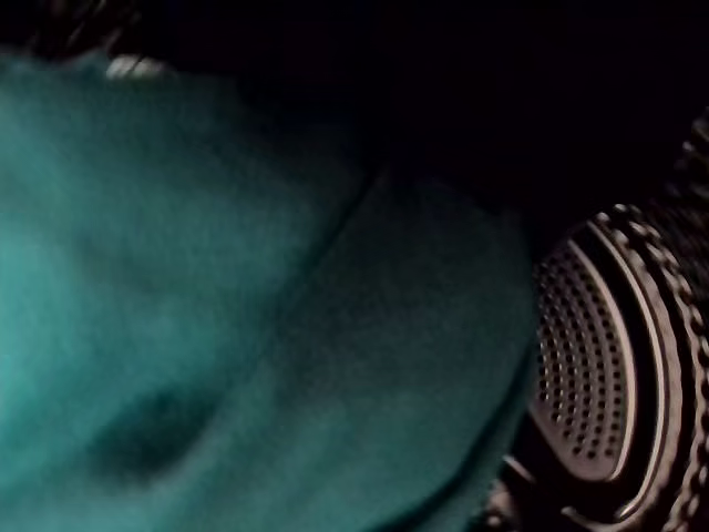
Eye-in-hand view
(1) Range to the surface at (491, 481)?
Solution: Approximately 62 millimeters.
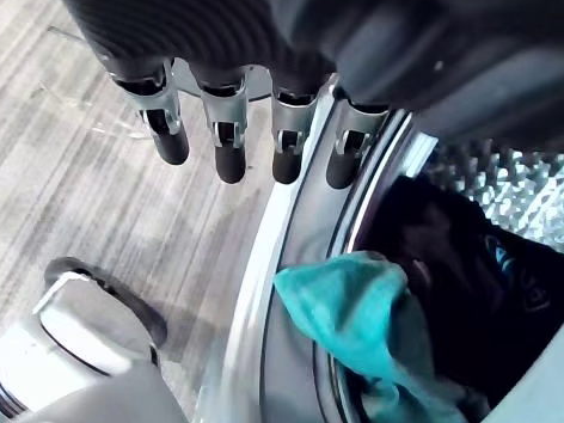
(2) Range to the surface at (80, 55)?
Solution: Approximately 694 millimeters.
